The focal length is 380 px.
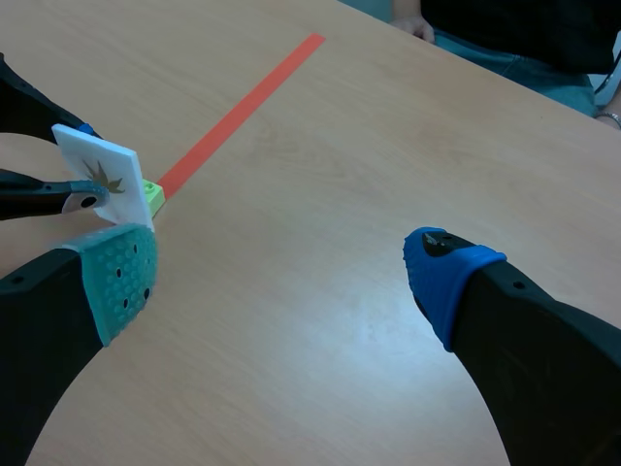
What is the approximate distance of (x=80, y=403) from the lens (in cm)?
24.3

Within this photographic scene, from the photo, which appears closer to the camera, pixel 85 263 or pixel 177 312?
pixel 85 263

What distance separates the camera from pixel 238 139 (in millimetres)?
377

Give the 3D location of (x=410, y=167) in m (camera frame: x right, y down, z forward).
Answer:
(0.098, -0.067, 0.396)

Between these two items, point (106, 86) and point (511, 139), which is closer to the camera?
point (106, 86)

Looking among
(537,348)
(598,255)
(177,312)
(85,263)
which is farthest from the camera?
(598,255)

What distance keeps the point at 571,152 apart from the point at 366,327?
13.89 inches

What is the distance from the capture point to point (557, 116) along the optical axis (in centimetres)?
48.6

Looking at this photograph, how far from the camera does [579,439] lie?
6.4 centimetres

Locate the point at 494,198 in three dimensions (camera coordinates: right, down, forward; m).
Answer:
(0.185, -0.034, 0.393)

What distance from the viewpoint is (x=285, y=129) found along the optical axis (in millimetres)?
394

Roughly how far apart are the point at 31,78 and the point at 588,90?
0.95 metres

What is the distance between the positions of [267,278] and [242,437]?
0.378 feet

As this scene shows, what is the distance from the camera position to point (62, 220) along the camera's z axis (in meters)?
0.30

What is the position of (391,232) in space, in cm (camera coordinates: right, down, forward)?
(6.9, 0.1, 35.0)

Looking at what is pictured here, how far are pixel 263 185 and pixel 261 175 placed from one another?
0.49 inches

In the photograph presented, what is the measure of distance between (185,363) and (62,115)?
0.19 meters

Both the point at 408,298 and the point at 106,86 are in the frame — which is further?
the point at 106,86

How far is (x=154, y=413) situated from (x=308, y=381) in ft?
0.34

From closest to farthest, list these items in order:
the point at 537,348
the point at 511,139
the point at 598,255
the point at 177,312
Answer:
the point at 537,348 → the point at 177,312 → the point at 598,255 → the point at 511,139

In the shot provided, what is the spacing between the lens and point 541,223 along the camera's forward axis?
387 mm

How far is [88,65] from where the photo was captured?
0.40m

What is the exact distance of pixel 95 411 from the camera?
0.24 meters
